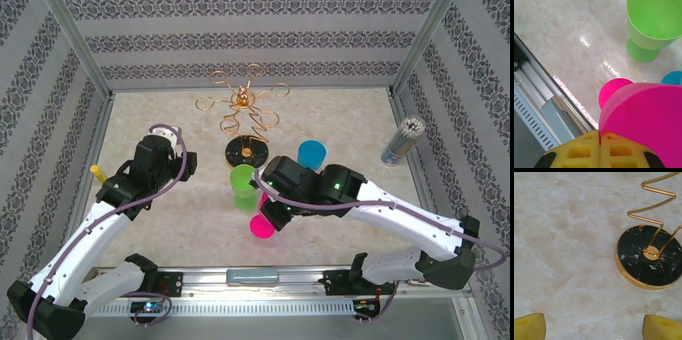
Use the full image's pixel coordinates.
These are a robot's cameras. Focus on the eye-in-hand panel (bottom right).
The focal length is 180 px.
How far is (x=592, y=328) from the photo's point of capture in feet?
1.036

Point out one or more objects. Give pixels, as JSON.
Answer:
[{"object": "gold wire wine glass rack", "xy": [650, 257]}]

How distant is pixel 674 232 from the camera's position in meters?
0.313

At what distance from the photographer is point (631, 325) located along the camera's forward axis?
1.069ft

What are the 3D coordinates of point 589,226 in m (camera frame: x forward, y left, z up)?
(0.424, 0.021, 0.070)

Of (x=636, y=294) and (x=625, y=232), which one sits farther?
(x=625, y=232)

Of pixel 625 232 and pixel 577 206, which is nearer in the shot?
pixel 625 232

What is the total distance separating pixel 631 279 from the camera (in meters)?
0.353

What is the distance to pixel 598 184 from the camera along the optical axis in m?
0.499

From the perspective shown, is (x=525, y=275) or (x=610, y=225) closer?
(x=525, y=275)

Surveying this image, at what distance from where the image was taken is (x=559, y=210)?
44.0cm

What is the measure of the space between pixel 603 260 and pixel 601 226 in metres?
0.091

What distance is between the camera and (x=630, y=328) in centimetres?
32.3

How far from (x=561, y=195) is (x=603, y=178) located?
0.141 metres

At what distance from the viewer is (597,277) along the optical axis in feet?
1.196

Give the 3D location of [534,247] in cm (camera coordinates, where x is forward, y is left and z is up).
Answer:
(38.3, 14.1, 1.9)

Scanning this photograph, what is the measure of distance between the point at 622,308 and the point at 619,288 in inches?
1.59

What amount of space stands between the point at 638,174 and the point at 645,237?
0.249 metres
